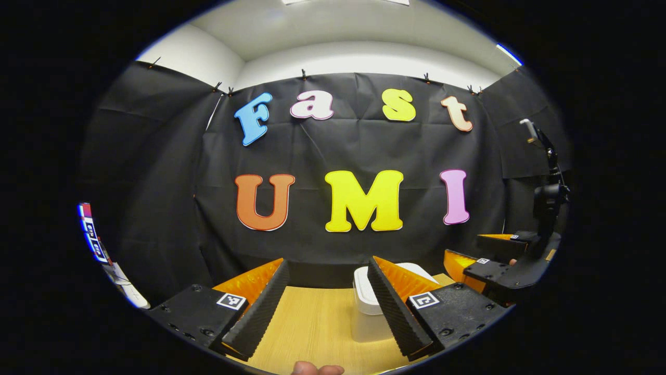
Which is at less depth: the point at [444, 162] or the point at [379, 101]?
the point at [444, 162]
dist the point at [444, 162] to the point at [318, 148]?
around 22 inches
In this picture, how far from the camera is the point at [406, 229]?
around 24 inches
